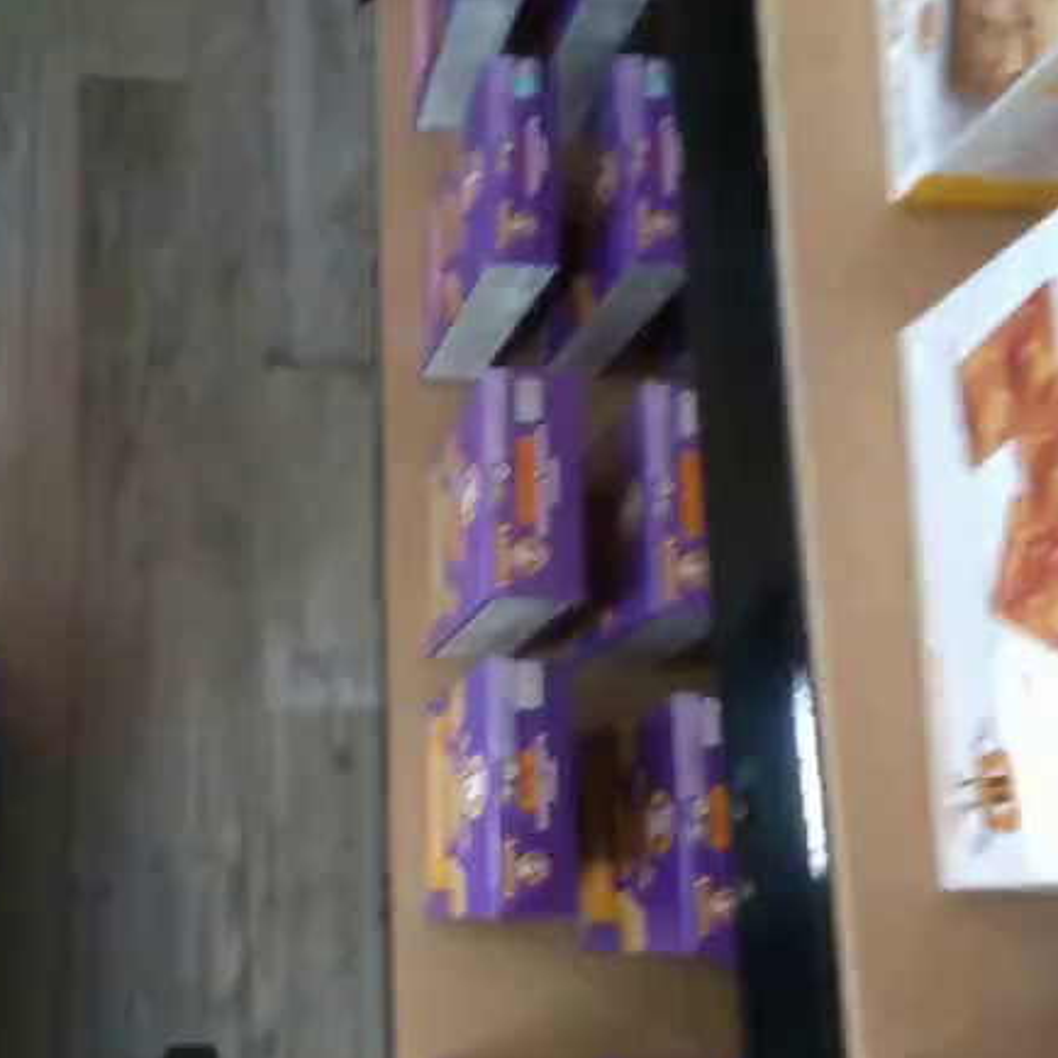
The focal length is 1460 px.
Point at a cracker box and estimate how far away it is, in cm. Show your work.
Location: (998, 366)
Endpoints: (999, 257), (999, 888)
Span in pixels = 888 - 257 = 631 px
Physical span ~ 14.1 cm
Distance from the camera = focal length * physical span / span in pixels = 1460 * 14.1 / 631 = 32.6 cm
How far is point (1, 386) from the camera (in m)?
1.101
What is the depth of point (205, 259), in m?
1.149
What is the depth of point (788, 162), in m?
0.392
